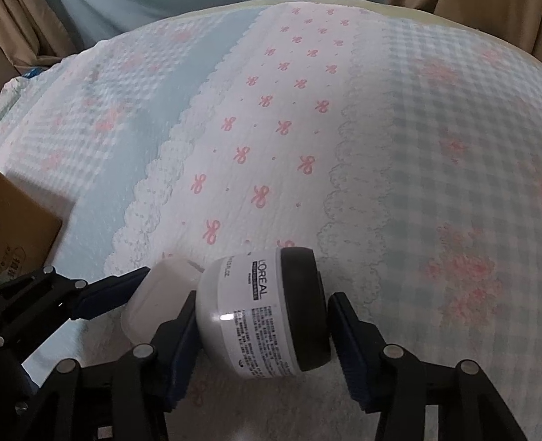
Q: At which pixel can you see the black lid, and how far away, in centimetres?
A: (305, 310), 8.6 centimeters
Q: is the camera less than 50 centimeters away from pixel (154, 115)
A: yes
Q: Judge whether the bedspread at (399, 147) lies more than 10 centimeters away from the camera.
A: yes
